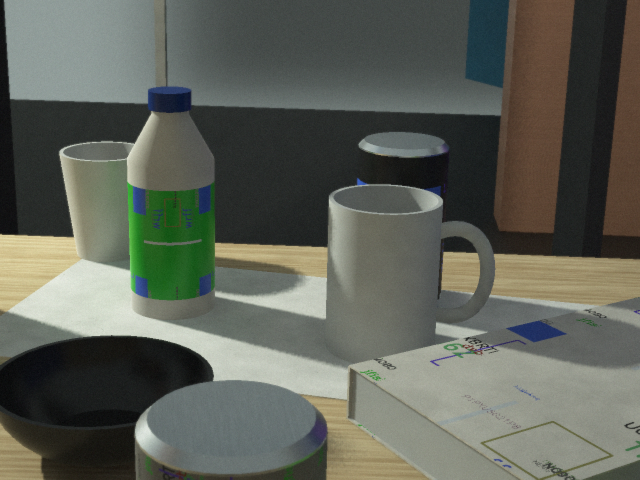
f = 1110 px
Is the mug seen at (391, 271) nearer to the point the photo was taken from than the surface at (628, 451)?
no

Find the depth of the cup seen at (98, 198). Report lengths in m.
0.883 m

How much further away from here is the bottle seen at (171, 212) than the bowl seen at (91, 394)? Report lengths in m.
0.116 m

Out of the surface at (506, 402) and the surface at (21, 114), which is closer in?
the surface at (506, 402)

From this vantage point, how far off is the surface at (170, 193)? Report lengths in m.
0.762 m

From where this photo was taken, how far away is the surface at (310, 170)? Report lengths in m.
4.137 m

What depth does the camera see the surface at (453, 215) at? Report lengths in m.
3.607 m

